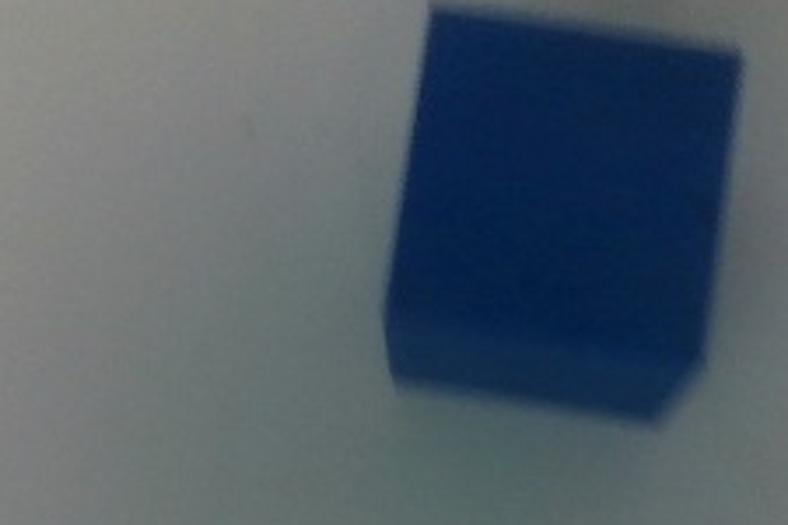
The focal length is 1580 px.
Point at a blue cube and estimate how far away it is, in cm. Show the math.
Position in the image: (562, 208)
Opposite edges: (400, 192), (719, 238)
Span in pixels = √((719 − 400)² + (238 − 192)²) = 322 px
Physical span ≈ 4.8 cm
Depth = focal length × physical span ÷ span in pixels = 1580 × 4.8 ÷ 322 = 23.6 cm
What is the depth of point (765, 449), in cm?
28.2
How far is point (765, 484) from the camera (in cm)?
28.1
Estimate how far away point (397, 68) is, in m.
0.290
